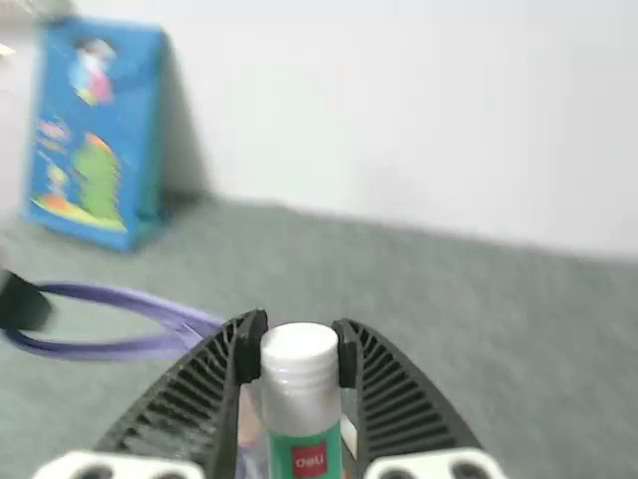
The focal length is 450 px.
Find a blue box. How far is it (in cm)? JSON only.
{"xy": [96, 136], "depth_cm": 56.1}
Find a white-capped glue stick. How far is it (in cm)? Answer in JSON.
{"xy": [299, 384], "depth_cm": 11.3}
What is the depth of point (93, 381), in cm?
40.5
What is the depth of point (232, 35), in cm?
50.3
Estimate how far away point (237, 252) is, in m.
0.540
